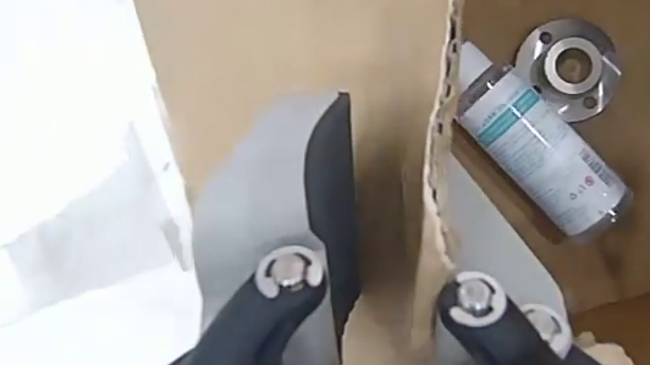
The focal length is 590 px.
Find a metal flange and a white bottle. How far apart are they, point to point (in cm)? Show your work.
Metal flange: pixel (565, 70), depth ≈ 29.8 cm
White bottle: pixel (540, 145), depth ≈ 28.4 cm
Difference across the image ≈ 4.2 cm
Depth difference = 29.8 - 28.4 = 1.4 cm
Distance = √(difference across the image² + depth difference²) = √(4.2² + 1.4²) = 4.4 cm
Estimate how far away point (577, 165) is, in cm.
28.1
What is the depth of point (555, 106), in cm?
29.2
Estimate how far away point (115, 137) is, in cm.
34.7
